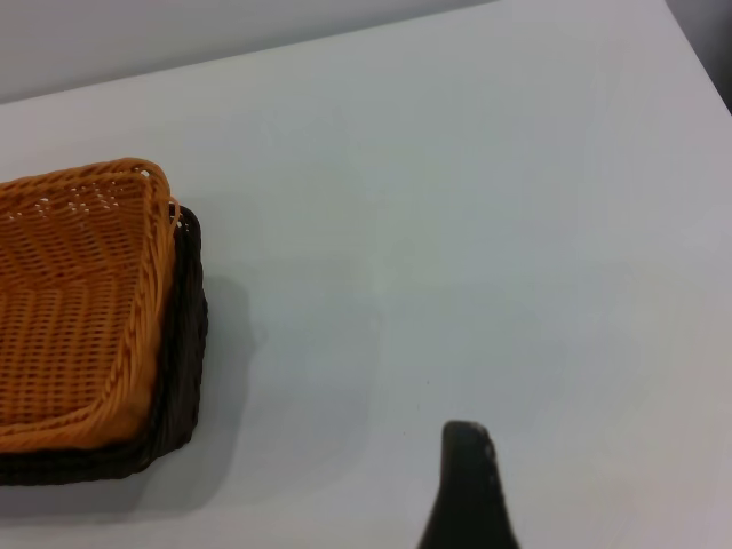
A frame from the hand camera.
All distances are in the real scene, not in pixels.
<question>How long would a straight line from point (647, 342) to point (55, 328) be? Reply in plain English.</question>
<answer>They're about 45.0 centimetres apart.</answer>
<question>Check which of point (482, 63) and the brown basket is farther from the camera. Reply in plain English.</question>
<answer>My answer is point (482, 63).</answer>
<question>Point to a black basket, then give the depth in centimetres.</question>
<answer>(183, 342), 46.2 centimetres</answer>
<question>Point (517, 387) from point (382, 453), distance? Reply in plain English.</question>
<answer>Roughly 10.5 centimetres.</answer>
